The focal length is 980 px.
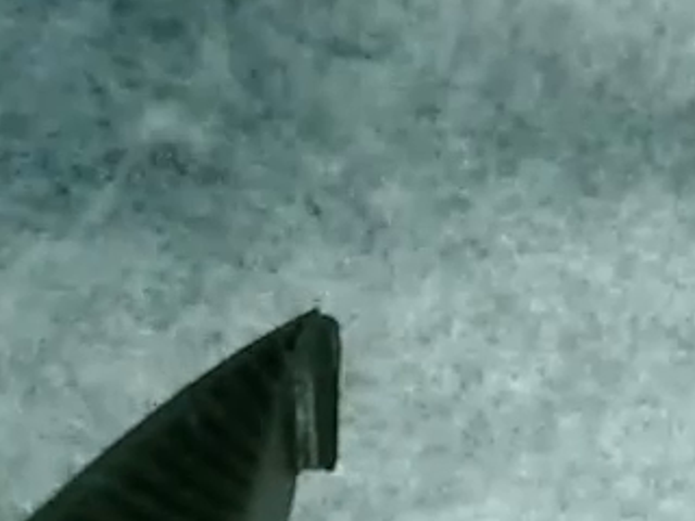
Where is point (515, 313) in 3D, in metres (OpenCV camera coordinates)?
(0.024, 0.008, 0.139)

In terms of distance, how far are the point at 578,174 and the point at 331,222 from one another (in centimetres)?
3.5

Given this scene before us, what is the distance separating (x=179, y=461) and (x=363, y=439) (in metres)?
0.049

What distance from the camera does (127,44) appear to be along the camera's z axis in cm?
12.8

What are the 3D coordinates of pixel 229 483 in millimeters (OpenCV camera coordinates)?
(-11, 21, 99)

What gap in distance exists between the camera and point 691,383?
14.1 cm

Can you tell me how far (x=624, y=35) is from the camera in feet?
0.413

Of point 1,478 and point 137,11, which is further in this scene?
point 1,478

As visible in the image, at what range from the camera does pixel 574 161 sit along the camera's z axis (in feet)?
0.432

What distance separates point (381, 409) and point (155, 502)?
0.175ft

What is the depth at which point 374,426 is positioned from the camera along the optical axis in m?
0.144

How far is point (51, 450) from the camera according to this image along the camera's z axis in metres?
0.146

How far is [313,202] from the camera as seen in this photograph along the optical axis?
13.4 cm

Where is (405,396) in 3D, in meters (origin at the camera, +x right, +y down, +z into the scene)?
(0.008, 0.019, 0.143)

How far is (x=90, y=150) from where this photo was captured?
5.23 inches

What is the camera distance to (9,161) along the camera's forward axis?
13.3 cm

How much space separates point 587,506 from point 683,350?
28 mm

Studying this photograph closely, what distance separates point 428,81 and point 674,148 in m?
0.035

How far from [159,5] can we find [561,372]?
75 mm

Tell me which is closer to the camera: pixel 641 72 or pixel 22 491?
pixel 641 72
